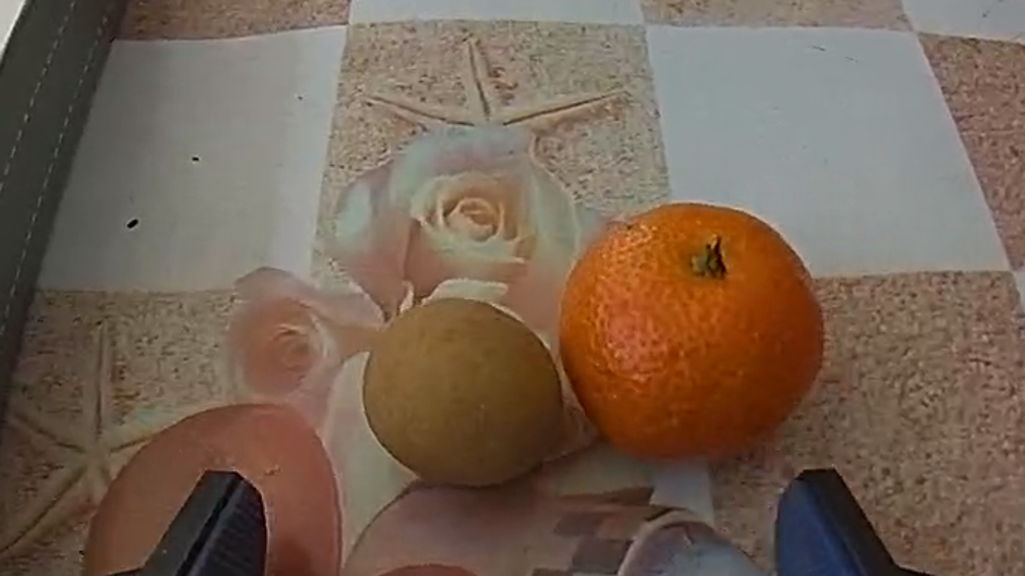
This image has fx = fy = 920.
Of the tangerine near x=686, y=320 and the brown round fruit near x=461, y=382, the larger object in real life is the tangerine.
Horizontal move in the image needed to bring the brown round fruit near x=461, y=382 to the tangerine near x=686, y=320: right.
